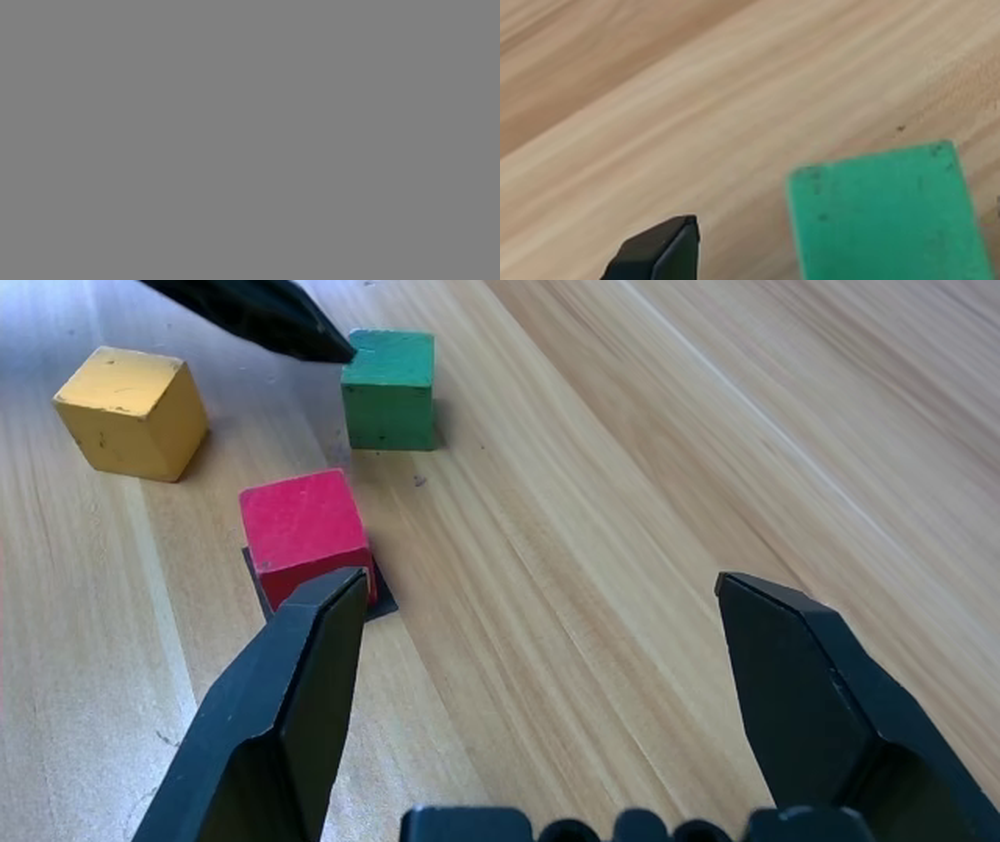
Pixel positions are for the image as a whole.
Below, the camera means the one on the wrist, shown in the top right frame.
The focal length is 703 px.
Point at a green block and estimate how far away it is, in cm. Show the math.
Position in the image: (889, 245)
Edge pixels: (801, 271), (980, 235)
Span in pixels = √((980 − 801)² + (271 − 235)²) = 183 px
Real span ≈ 3.9 cm
Distance = focal length × real span / span in pixels = 703 × 3.9 / 183 = 15.0 cm
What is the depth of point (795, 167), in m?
0.20
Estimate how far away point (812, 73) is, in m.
0.21
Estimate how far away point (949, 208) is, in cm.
15.4
